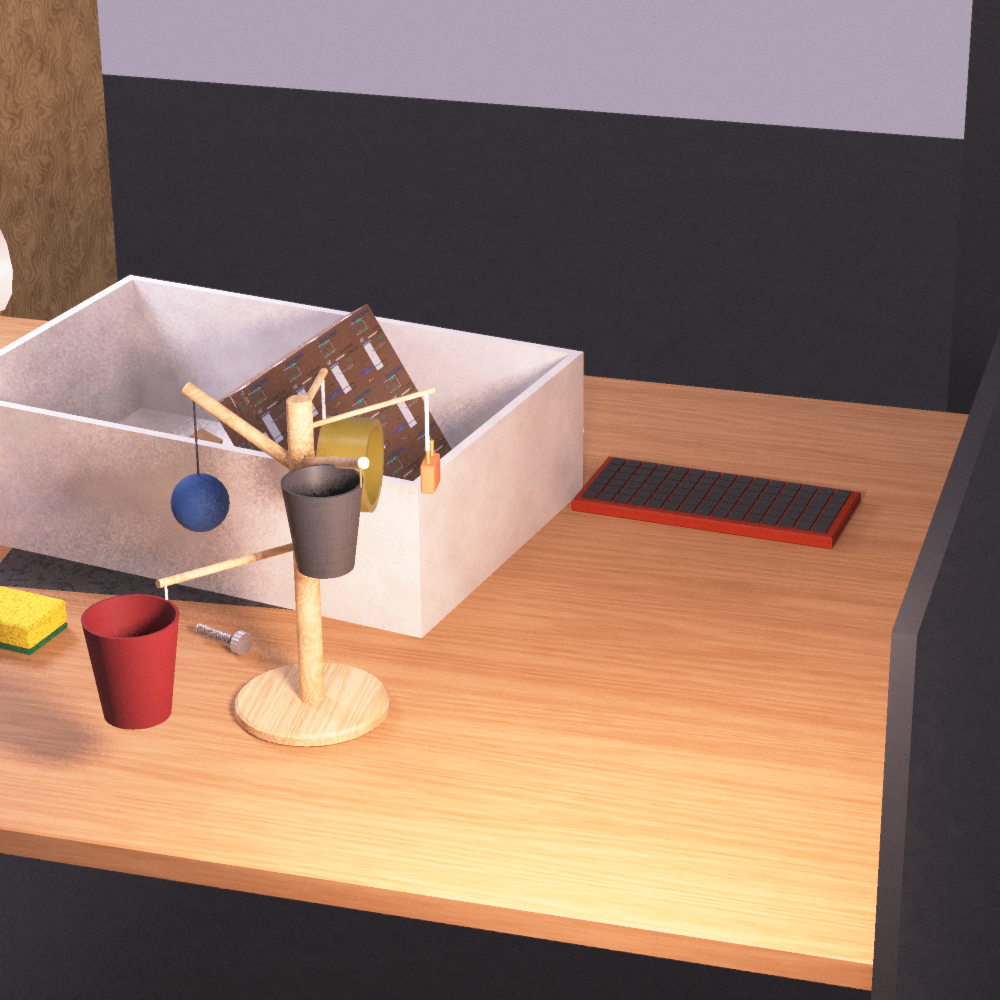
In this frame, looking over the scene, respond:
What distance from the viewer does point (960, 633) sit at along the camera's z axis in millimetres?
2469

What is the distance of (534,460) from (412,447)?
0.561 feet

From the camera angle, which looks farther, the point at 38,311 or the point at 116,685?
the point at 38,311

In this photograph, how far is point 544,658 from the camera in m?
2.769

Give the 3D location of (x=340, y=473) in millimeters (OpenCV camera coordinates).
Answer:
(-144, -24, 2471)

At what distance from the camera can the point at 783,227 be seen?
659.3 centimetres

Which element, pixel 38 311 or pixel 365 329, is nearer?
pixel 365 329

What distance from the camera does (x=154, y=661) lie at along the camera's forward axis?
2453 mm

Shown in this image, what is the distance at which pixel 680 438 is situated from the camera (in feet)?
10.720

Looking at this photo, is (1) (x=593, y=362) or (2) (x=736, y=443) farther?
(1) (x=593, y=362)

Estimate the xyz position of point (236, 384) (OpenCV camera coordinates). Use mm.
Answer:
(-316, -138, 3285)

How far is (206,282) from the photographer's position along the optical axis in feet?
20.640

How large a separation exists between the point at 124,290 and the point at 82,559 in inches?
17.27

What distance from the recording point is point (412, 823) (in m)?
2.485

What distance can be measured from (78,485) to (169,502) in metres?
0.115

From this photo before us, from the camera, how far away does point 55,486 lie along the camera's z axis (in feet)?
9.688

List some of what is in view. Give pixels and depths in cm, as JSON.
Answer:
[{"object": "cup", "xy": [133, 657], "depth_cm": 244.1}, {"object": "ball", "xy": [200, 502], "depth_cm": 261.7}]

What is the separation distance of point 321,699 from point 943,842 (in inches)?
24.00
